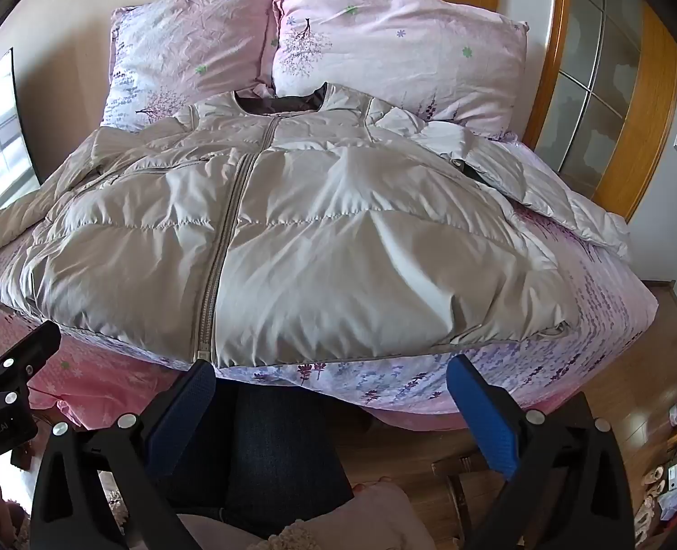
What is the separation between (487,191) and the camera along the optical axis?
10.05 inches

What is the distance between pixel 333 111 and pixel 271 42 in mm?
252

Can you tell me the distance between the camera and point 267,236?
6.31 inches

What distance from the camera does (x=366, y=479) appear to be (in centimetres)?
65.2

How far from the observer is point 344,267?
0.142 metres

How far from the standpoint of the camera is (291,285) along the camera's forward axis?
13.6cm

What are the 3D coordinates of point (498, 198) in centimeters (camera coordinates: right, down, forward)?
(16.5, -7.8, 24.6)

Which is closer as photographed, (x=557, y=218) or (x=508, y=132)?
(x=557, y=218)

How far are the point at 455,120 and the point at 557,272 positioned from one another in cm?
48.1

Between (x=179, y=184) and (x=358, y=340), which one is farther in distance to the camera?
(x=179, y=184)

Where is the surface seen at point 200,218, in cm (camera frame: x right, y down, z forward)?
(-9.1, -3.8, 16.8)

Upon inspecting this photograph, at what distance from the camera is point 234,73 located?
448 mm

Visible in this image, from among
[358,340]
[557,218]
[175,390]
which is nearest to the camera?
[175,390]

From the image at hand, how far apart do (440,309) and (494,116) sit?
0.595 metres

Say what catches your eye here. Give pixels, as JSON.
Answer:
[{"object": "zip", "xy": [226, 238]}, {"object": "wooden glazed door", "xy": [605, 98]}]

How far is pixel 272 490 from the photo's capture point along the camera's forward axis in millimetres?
196

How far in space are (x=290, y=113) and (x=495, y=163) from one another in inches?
13.70

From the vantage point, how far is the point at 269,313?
5.19 inches
